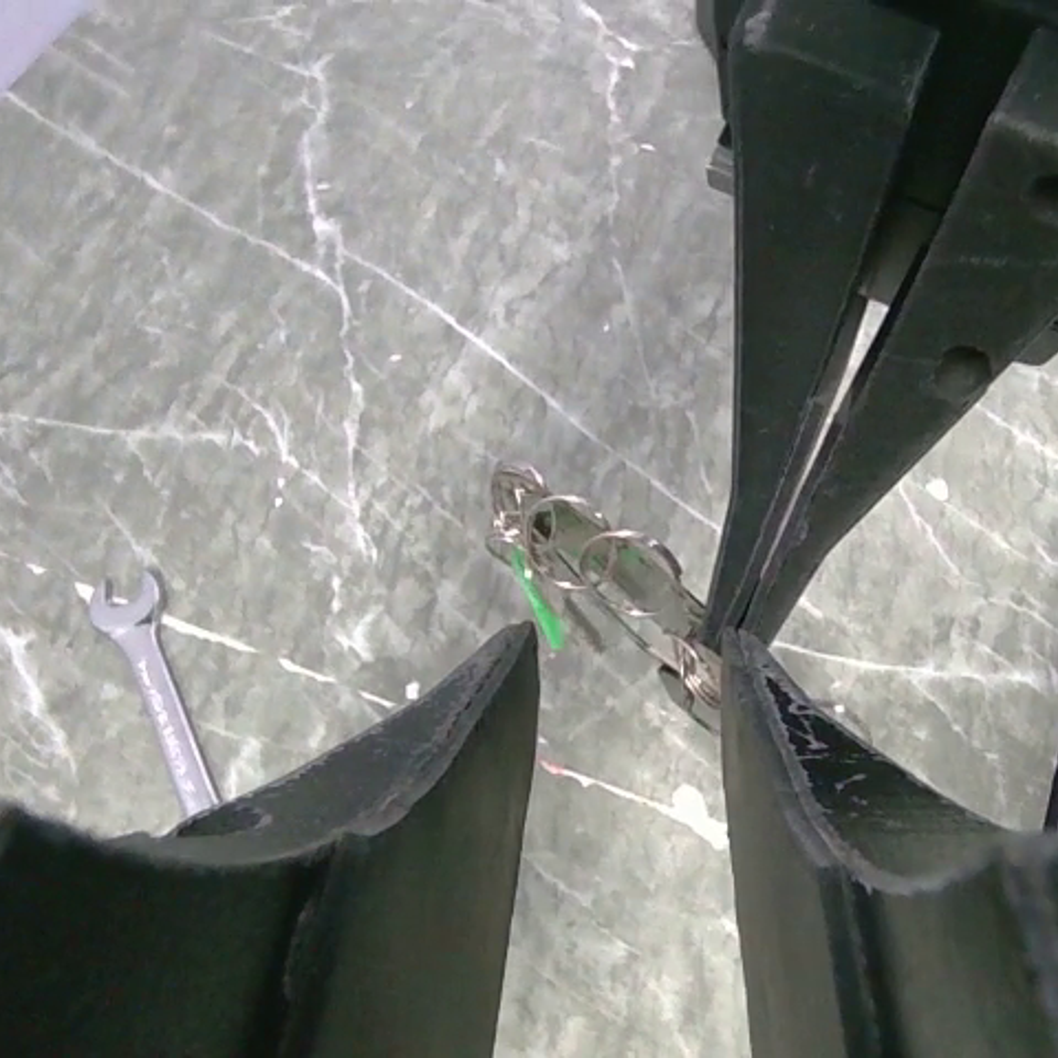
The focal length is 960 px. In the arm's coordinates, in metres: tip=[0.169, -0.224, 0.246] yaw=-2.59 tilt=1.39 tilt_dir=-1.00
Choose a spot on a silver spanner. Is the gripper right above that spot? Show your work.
Silver spanner: at (122, 618)
Going straight down, the gripper lands at: (704, 883)
Error right in the image: about -0.258 m
Error up in the image: about 0.111 m
Image right, in the arm's axes = (cos(yaw), sin(yaw)) = (cos(-2.59), sin(-2.59)) = (-0.852, -0.524)
Image up, in the arm's axes = (-sin(yaw), cos(yaw)) = (0.524, -0.852)
Move = error right * image right + error up * image up = -0.258 * (-0.852, -0.524) + 0.111 * (0.524, -0.852) = (0.278, 0.041) m
New position = tip + move = (0.169, -0.224) + (0.278, 0.041) = (0.447, -0.183) m
Distance to move = sqrt(0.278^2 + 0.041^2) = 0.281 m
Lined up (within 0.02 m)? 0.281 >= 0.02, so no
